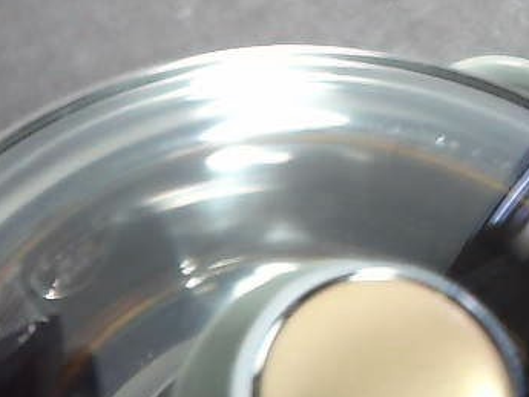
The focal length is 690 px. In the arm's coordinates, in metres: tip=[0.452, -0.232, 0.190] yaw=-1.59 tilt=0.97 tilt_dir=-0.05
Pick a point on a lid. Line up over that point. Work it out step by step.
Lid: pixel (160, 193)
Where the gripper would land: (299, 334)
Offset right in the picture ≈ -0.038 m
Offset up in the picture ≈ 0.059 m
Picture right, in the arm's axes = (cos(yaw), sin(yaw)) = (cos(-1.59), sin(-1.59)) = (-0.019, -1.000)
Picture up, in the arm's axes = (-sin(yaw), cos(yaw)) = (1.000, -0.019)
Move = offset right × picture right + offset up × picture up = -0.038 × (-0.019, -1.000) + 0.059 × (1.000, -0.019) = (0.060, 0.037) m
Goal = tip + move = (0.452, -0.232) + (0.060, 0.037) = (0.512, -0.195) m
Length of the move = √(0.060² + 0.037²) = 0.070 m
Lined up before moving (within 0.02 m)? 0.070 ≥ 0.02, so no
